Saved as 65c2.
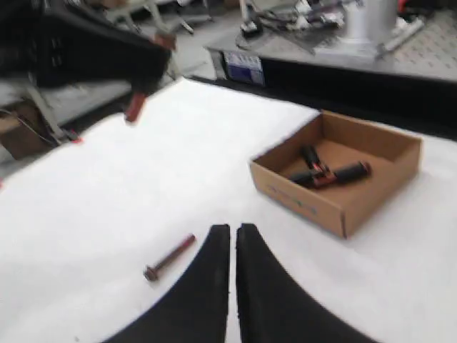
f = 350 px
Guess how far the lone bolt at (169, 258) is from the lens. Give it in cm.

41.8 cm

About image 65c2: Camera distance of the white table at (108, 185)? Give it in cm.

58.2 cm

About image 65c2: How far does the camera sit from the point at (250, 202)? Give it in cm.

47.1 cm

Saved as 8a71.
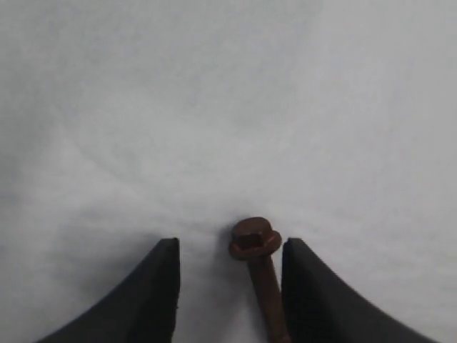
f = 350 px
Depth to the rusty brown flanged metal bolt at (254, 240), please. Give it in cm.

13.0 cm

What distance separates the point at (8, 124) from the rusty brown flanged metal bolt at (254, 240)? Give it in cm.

9.0 cm

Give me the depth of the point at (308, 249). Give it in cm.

9.8 cm

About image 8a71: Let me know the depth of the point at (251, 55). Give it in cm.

14.3 cm

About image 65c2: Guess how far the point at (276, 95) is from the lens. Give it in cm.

74.2 cm

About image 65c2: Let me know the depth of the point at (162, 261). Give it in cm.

41.3 cm

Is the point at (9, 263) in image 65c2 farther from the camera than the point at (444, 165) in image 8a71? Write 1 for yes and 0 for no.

1

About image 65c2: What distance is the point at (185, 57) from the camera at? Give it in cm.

282.2 cm

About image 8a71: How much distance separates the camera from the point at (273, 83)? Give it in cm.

14.8 cm

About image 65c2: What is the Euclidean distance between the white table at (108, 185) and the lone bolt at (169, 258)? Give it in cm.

22.3 cm

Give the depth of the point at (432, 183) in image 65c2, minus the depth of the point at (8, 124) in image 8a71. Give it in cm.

31.2 cm

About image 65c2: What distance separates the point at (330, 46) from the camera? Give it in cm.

67.9 cm

